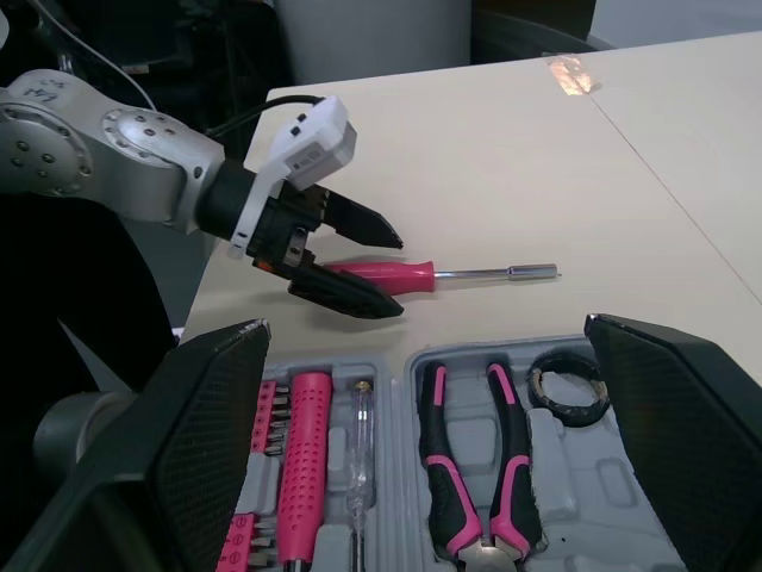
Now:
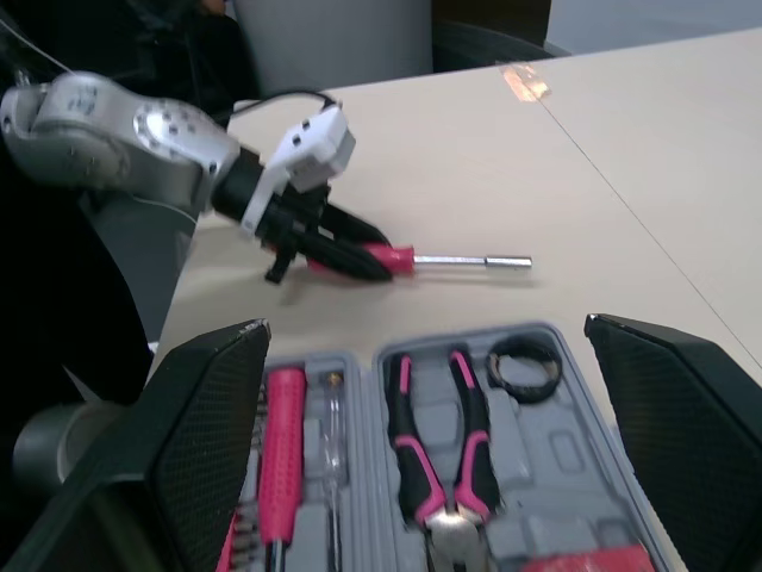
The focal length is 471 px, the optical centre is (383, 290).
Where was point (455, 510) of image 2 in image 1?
[491, 541]
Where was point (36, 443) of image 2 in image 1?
[56, 431]
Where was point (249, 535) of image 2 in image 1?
[266, 552]
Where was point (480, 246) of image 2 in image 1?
[521, 248]
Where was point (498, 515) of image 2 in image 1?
[539, 551]
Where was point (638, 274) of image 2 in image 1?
[696, 287]
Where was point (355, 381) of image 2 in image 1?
[385, 392]
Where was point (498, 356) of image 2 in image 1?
[541, 371]
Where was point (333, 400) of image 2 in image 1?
[361, 409]
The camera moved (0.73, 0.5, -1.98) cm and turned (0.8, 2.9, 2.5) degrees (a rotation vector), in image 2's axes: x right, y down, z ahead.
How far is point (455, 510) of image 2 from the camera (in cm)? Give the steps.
Same point in image 1: (491, 541)
Lens distortion: small
Without the rotation = (491, 541) rotated by (-0.8, -2.9, -2.5) degrees = (478, 542)
Shift in y = 542 - 510 = 32 px
Pixels from centre = 542 - 290 = 252 px
Depth = (focal length × move down - pixels from centre × move ahead) / shift = (471 × 0.5 - 252 × (-1.98)) / 32 = (235.5 - (-498.96)) / 32 = 734.46 / 32 = 23.0 cm
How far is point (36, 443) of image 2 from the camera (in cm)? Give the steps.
Same point in image 1: (56, 431)
Lens distortion: small
Without the rotation = (56, 431) rotated by (-0.8, -2.9, -2.5) degrees = (25, 459)
Shift in y = 459 - 443 = 16 px
Pixels from centre = 459 - 290 = 169 px
Depth = (focal length × move down - pixels from centre × move ahead) / shift = (471 × 0.5 - 169 × (-1.98)) / 16 = (235.5 - (-334.62)) / 16 = 570.12 / 16 = 35.6 cm
